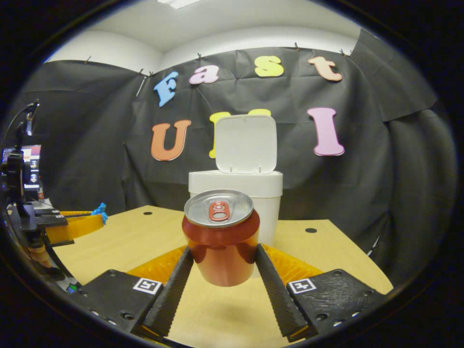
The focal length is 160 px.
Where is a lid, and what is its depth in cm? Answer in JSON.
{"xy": [244, 133], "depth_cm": 44.7}
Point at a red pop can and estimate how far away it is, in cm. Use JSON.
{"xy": [221, 221], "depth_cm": 10.3}
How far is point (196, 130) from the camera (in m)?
0.870
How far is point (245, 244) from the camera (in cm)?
10.7
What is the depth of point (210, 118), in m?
0.844
